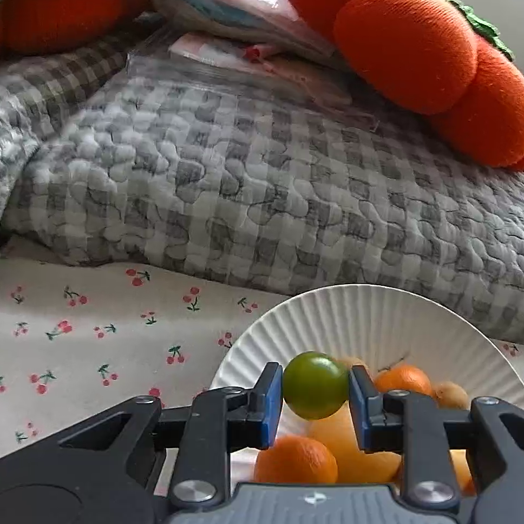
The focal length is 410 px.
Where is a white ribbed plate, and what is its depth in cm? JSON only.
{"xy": [381, 317], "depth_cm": 25.7}
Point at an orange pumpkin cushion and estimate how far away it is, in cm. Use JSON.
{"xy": [413, 46], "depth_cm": 28.0}
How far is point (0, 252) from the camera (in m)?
0.228
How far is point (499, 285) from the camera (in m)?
0.308
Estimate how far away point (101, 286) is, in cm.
24.3
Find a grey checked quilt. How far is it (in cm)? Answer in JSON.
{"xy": [273, 182], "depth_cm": 26.7}
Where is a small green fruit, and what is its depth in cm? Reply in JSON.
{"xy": [314, 385], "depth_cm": 14.4}
